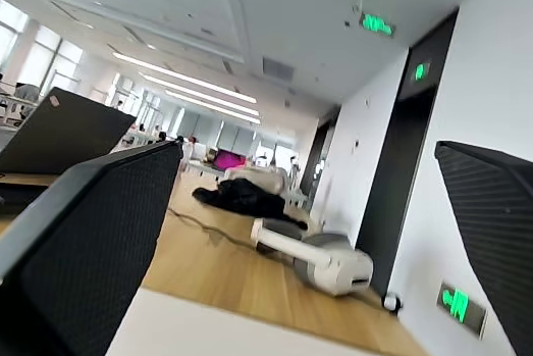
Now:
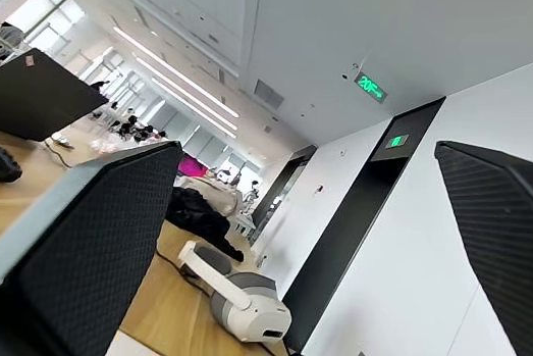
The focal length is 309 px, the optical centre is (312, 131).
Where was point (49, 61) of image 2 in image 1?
[72, 96]
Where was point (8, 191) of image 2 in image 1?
hidden
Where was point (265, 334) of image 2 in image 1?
[353, 283]
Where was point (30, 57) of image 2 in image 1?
[53, 97]
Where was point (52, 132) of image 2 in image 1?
hidden
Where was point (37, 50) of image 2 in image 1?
[57, 89]
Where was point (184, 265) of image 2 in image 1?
[259, 243]
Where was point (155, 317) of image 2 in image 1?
[250, 293]
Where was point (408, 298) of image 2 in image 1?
hidden
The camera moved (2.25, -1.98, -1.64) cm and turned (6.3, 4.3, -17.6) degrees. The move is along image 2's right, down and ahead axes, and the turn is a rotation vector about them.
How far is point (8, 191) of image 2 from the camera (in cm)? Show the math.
Match in image 1: hidden, so can't triangulate
Depth ≈ 52.4 cm
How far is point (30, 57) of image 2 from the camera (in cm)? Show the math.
Match in image 1: (53, 97)
Lens distortion: small
With the camera's turn undone = (53, 97) rotated by (-6.3, -4.3, 17.6) degrees = (36, 46)
Shift in y = 46 - 57 = -11 px
Pixels from centre = 46 - 131 = -85 px
Depth = (focal length × move down - pixels from centre × move ahead) / shift = (309 × (-1.98) - (-85) × (-1.64)) / (-11) = (-611.82 - 139.4) / (-11) = -751.22 / (-11) = 68.3 cm
